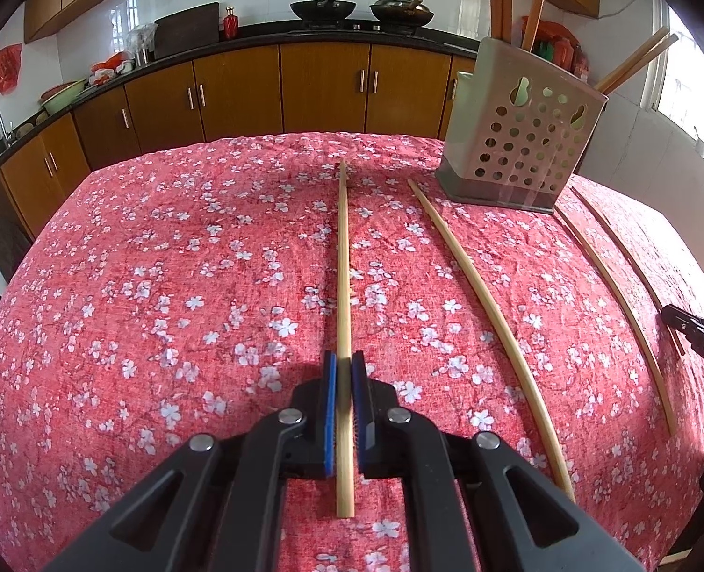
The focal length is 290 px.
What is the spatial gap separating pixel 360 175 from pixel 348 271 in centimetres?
12.1

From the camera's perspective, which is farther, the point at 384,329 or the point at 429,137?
the point at 429,137

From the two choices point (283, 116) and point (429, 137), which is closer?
point (283, 116)

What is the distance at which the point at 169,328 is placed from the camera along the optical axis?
135mm

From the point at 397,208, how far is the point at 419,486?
0.647 feet

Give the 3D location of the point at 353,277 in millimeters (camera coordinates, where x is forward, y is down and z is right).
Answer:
(167, -5, 1)

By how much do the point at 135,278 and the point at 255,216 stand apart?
0.10m

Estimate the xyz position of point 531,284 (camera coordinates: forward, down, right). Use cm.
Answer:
(17.5, -0.2, 12.7)

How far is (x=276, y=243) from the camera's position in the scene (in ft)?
0.60

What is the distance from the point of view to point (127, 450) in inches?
3.50

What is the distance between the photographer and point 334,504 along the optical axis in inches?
3.56

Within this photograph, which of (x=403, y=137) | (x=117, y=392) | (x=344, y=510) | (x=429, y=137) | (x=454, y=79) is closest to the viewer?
(x=344, y=510)

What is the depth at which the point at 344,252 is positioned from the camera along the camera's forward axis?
17.4 cm

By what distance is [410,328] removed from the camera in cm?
14.8

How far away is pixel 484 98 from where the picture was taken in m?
0.16

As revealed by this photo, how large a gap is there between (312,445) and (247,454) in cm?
1.8

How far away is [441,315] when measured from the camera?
0.15m

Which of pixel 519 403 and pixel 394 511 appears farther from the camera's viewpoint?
pixel 519 403

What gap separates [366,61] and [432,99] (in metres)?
0.37

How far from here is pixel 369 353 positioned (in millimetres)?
137

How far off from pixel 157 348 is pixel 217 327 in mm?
38

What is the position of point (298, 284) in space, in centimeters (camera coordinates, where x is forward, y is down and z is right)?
(16.2, -0.1, -3.1)

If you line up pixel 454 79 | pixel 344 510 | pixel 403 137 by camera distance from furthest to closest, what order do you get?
pixel 454 79 → pixel 403 137 → pixel 344 510
